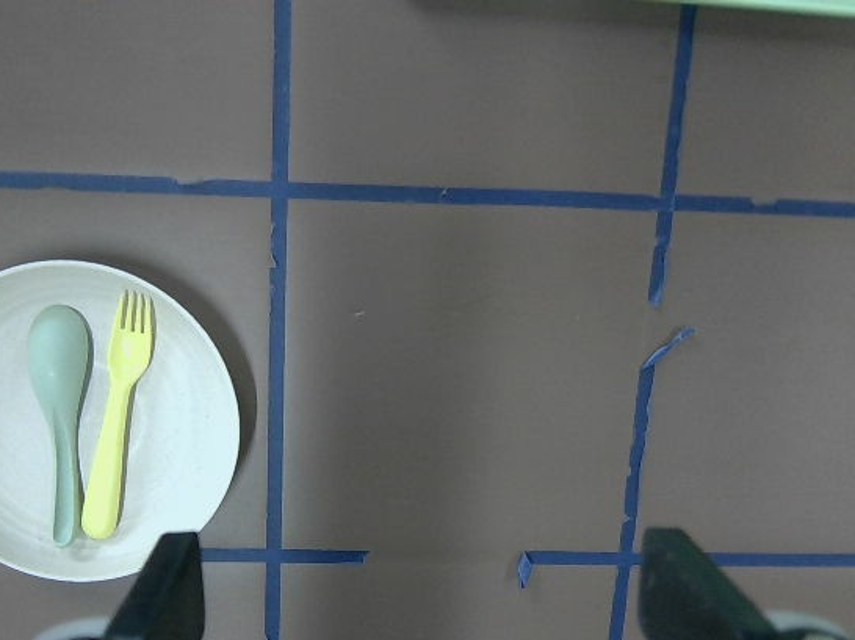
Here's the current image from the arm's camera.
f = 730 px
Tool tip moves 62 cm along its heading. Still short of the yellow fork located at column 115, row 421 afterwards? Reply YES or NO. NO
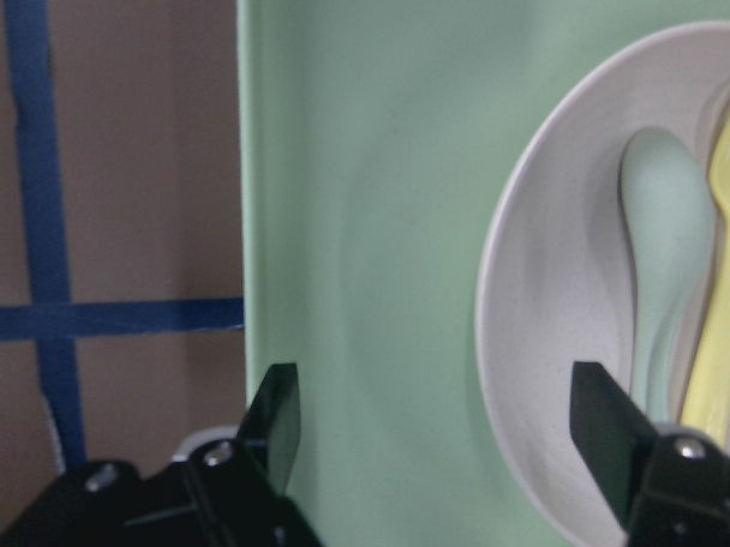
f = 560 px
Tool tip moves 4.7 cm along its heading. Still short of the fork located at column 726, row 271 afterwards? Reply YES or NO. YES
